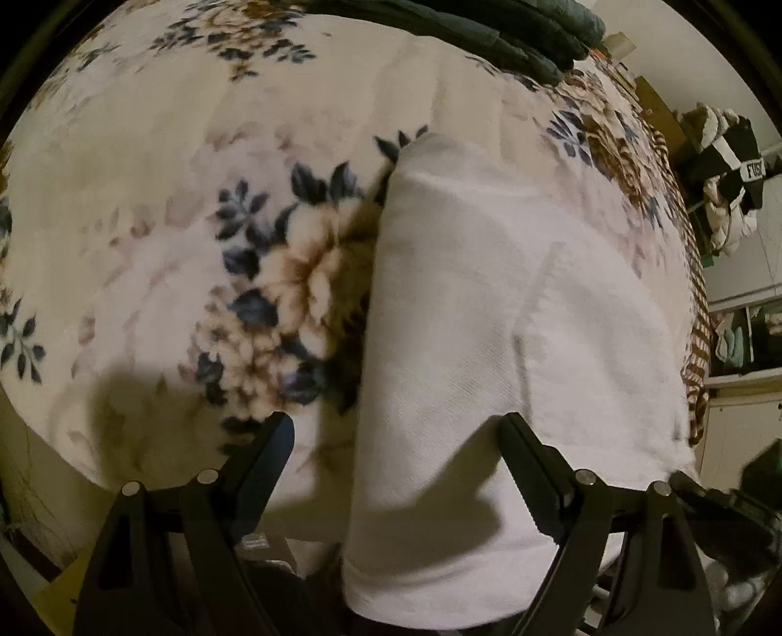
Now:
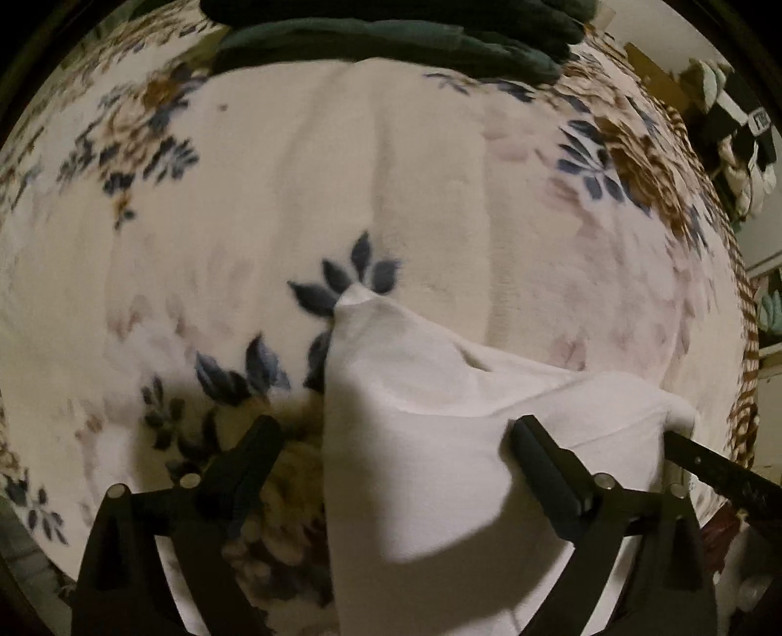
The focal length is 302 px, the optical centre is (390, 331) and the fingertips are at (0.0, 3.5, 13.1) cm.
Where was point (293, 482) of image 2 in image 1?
[344, 276]
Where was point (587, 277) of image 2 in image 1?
[559, 194]
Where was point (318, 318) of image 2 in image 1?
[389, 160]
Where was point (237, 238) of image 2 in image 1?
[346, 105]
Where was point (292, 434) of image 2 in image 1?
[352, 236]
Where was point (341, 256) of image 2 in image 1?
[410, 132]
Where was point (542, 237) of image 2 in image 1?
[531, 163]
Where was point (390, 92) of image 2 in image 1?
[446, 59]
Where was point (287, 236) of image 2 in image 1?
[378, 113]
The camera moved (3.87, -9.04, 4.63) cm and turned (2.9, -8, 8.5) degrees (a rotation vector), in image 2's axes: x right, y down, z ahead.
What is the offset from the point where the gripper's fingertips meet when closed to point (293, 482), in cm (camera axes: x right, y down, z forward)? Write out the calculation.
Same point in image 1: (344, 276)
Lens distortion: too large to triangulate
Depth: about 12.0 cm
Right of the camera: about -4.4 cm
Down from the camera: about 6.9 cm
Offset = (right, down, depth) - fingertips = (-4.4, 6.9, 12.0) - (0.0, 3.5, 13.1) = (-4.4, 3.4, -1.1) cm
Between the fingers? no
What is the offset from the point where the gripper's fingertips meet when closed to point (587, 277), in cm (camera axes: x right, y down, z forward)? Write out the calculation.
Same point in image 1: (559, 194)
Lens distortion: too large to triangulate
Depth: about 13.5 cm
Right of the camera: about 10.5 cm
Down from the camera: about -2.9 cm
Offset = (right, down, depth) - fingertips = (10.5, -2.9, 13.5) - (0.0, 3.5, 13.1) = (10.5, -6.4, 0.4) cm
Between the fingers? no
